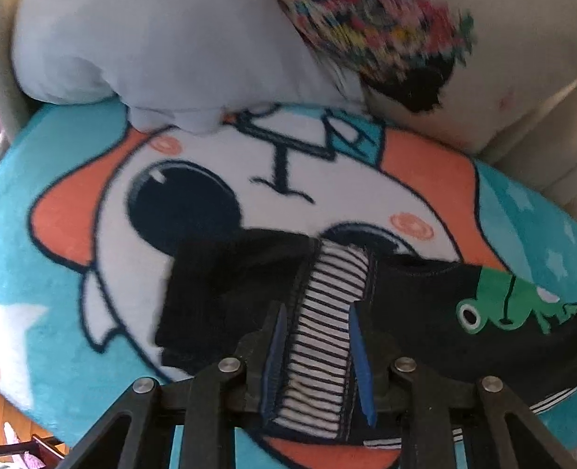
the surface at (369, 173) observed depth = 26.7 centimeters
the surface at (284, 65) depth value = 23.6 centimeters
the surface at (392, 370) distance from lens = 7.2 centimeters
